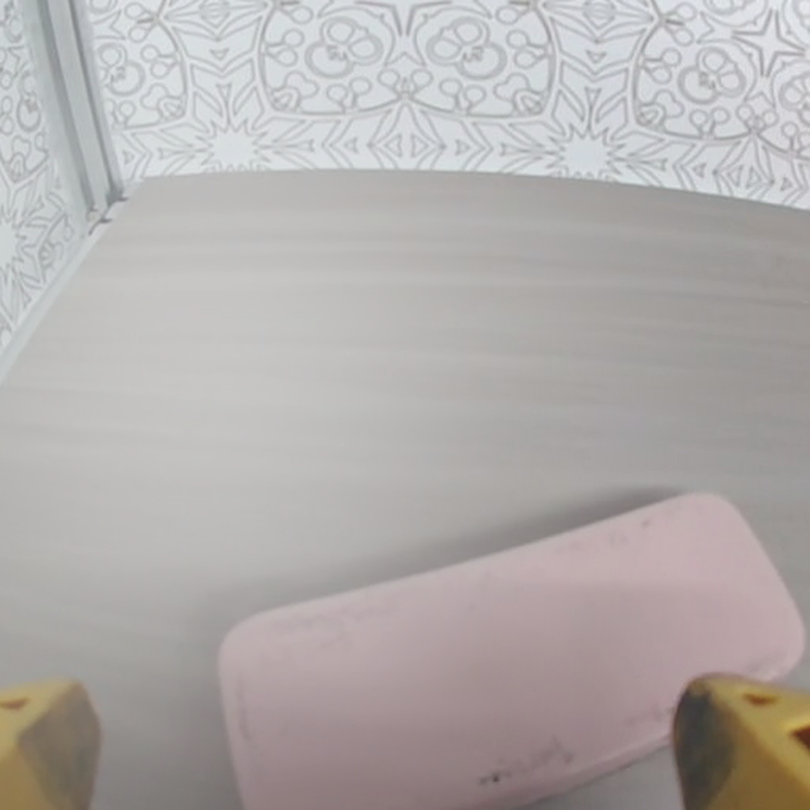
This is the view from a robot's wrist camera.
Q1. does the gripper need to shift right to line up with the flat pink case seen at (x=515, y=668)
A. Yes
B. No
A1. A.

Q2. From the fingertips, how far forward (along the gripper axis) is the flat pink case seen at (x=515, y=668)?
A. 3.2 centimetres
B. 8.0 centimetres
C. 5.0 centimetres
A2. C.

